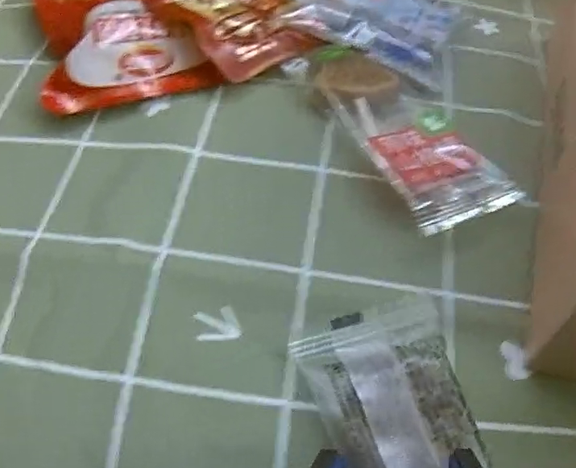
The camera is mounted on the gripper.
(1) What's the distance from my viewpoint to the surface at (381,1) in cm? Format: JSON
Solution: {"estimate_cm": 27.5}
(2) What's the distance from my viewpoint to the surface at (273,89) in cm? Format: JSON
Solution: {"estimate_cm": 25.8}
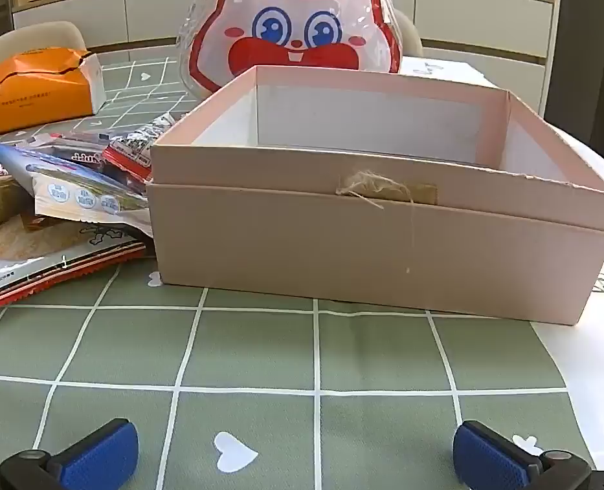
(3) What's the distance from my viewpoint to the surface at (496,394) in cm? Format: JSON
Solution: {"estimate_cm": 16.1}
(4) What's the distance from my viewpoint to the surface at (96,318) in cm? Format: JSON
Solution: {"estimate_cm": 19.8}
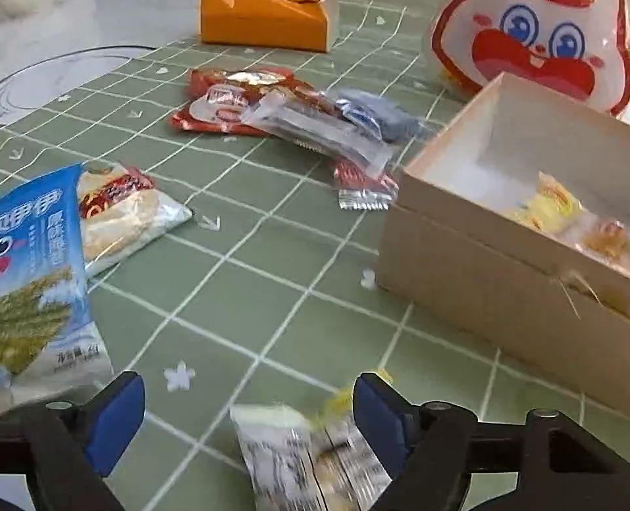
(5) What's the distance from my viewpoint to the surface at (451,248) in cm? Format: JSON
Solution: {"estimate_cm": 21.4}
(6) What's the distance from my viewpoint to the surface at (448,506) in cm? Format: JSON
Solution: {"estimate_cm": 6.3}
